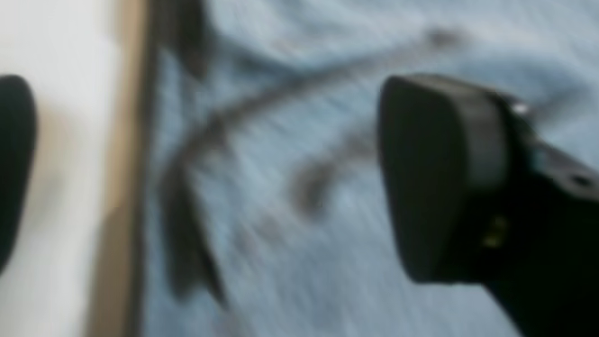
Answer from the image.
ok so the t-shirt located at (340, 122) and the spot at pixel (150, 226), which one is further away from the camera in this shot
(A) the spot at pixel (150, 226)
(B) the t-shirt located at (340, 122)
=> B
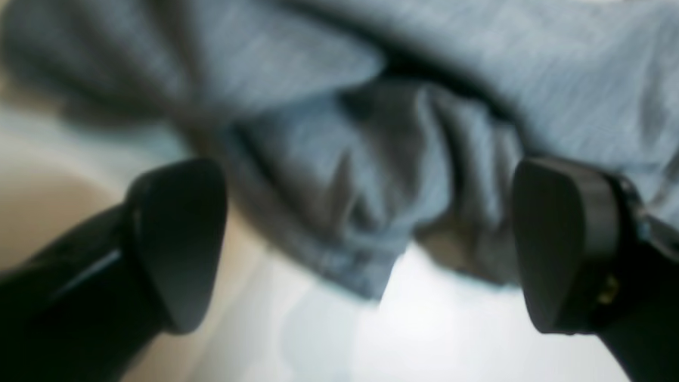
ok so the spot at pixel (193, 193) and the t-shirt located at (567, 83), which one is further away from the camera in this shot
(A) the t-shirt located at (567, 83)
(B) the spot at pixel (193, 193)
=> A
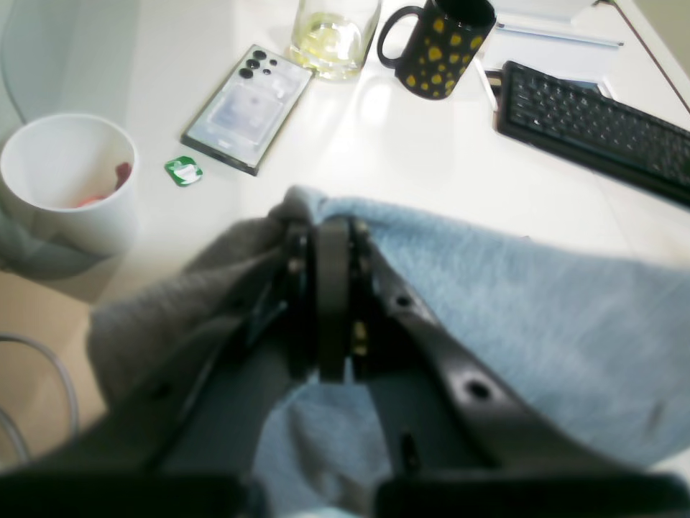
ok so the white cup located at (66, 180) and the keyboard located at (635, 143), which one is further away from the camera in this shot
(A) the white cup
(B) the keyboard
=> B
